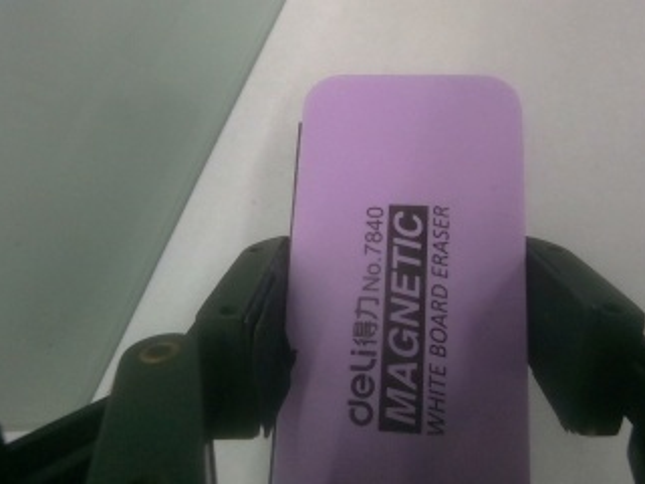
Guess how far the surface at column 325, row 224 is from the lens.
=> 3.3 inches.
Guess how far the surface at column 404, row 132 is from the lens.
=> 3.3 inches.
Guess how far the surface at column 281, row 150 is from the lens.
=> 5.1 inches.
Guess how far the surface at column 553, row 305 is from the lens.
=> 2.8 inches.
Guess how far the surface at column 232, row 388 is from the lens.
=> 2.7 inches.
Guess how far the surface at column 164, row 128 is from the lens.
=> 4.7 inches.
